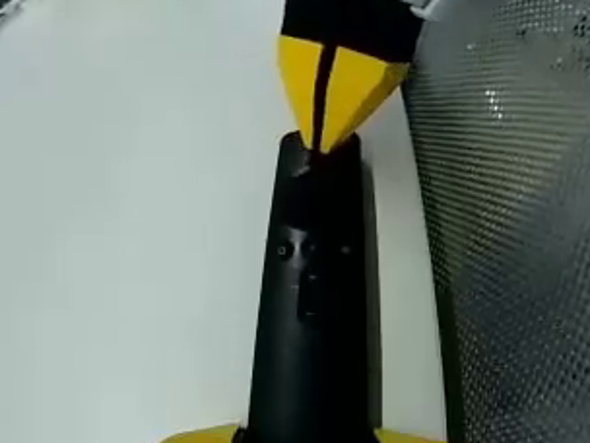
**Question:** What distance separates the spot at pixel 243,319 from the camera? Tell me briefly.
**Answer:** Around 15.0 cm.

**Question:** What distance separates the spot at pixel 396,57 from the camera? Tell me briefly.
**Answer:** Around 13.0 cm.

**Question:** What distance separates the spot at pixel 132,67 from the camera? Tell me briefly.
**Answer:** Around 26.1 cm.

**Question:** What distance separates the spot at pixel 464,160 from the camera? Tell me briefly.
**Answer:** Around 17.4 cm.

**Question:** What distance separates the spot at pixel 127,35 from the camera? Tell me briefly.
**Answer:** Around 29.4 cm.

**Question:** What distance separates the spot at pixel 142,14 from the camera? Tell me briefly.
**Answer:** Around 31.7 cm.

